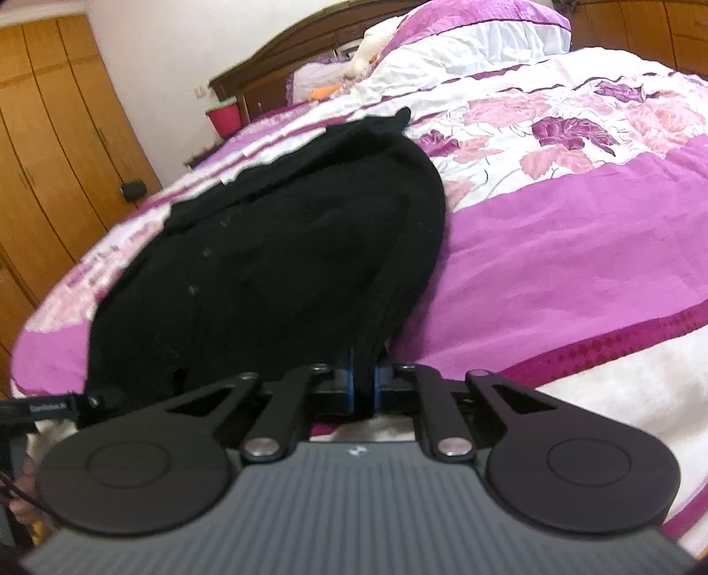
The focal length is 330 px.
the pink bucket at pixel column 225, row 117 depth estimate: 2.02 metres
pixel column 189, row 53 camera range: 1.90 metres
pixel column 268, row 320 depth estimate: 0.18 metres
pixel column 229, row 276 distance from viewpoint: 0.24 metres
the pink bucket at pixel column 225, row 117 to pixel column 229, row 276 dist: 2.26 metres
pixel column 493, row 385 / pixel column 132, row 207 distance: 2.90 metres
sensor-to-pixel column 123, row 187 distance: 2.09 metres
